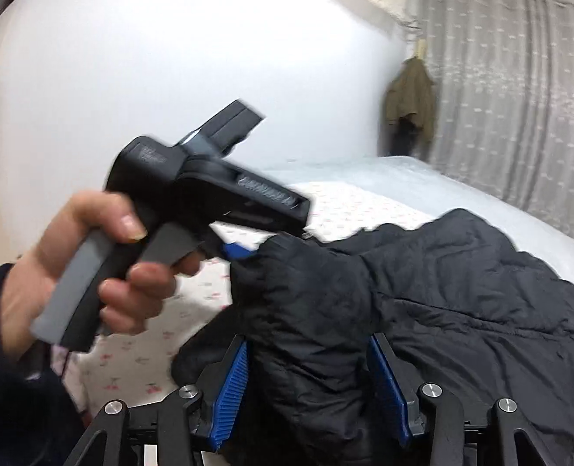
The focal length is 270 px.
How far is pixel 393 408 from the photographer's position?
64mm

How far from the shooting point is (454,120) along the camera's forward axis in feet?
6.54

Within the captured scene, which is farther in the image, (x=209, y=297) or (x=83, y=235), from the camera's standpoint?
(x=209, y=297)

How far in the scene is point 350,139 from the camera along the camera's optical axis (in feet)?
6.59

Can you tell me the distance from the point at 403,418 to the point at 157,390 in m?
0.22

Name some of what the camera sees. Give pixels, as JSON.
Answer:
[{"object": "black padded jacket", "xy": [461, 312]}]

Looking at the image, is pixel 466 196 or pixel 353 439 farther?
pixel 466 196

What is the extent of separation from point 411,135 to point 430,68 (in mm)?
799

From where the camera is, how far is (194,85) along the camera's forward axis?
1182mm

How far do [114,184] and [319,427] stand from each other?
7.09 inches

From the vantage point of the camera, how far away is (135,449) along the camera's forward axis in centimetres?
5.1

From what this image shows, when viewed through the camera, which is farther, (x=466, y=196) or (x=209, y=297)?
(x=466, y=196)

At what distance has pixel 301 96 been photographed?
1591mm

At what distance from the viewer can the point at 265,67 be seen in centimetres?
135.9

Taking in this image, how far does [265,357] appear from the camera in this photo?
0.11m

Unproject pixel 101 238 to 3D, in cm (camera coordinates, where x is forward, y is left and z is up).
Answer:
(14.0, 11.8, 0.0)

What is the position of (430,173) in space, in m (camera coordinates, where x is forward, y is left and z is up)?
(1.306, -0.779, 0.349)

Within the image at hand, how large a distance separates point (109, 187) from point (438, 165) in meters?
2.68
